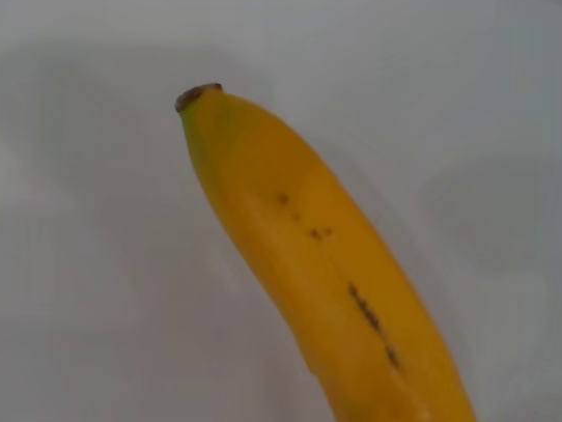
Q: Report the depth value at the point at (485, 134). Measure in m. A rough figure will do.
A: It's about 0.25 m away.
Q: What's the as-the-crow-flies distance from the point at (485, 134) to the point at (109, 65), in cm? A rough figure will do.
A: About 15 cm.
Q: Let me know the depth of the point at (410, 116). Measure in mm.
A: The camera is 246 mm from the point at (410, 116).
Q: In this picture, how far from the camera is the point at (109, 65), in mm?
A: The camera is 220 mm from the point at (109, 65).
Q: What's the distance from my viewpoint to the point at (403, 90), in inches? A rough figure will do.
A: 10 in from the camera.
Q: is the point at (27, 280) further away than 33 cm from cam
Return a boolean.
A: False
